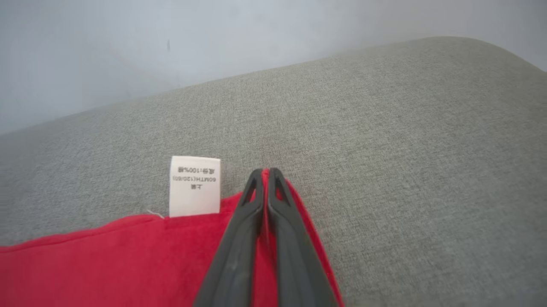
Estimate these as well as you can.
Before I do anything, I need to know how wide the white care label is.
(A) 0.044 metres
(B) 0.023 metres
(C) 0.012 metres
B
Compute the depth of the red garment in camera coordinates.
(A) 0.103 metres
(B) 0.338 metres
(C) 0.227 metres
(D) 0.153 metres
A
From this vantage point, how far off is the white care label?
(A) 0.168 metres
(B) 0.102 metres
B
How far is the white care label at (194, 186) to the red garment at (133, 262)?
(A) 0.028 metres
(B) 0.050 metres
B
